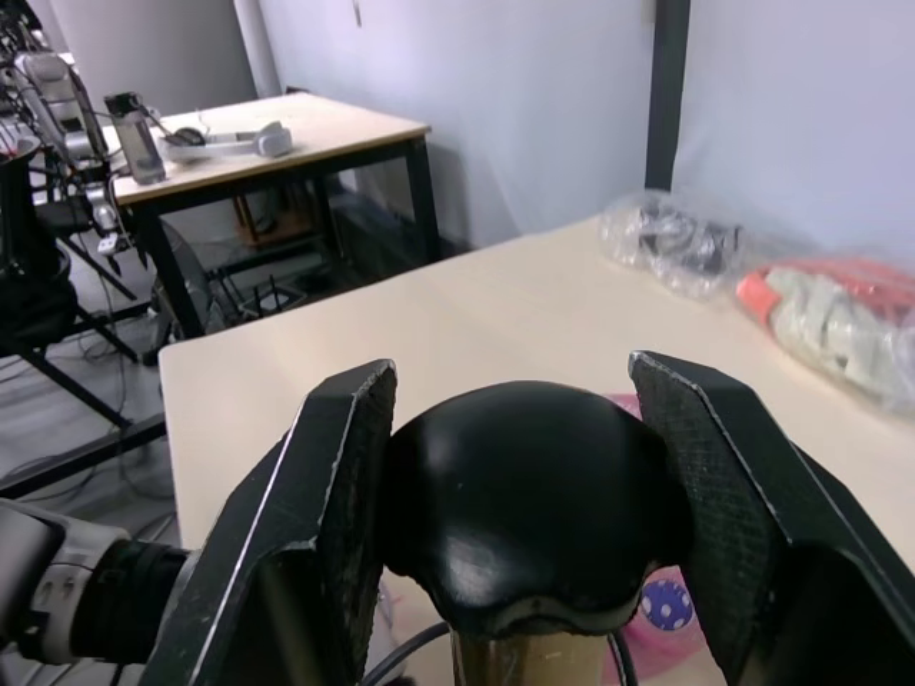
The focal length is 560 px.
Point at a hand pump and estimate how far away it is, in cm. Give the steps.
Pixel: (521, 500)
Edge pixels: (381, 533), (691, 533)
Size in the image = 691 - 381 = 310 px
True size ≈ 4.2 cm
Distance = focal length × true size / size in the image = 560 × 4.2 / 310 = 7.6 cm
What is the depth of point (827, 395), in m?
0.519
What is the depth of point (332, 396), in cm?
7.5
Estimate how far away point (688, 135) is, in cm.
92.9
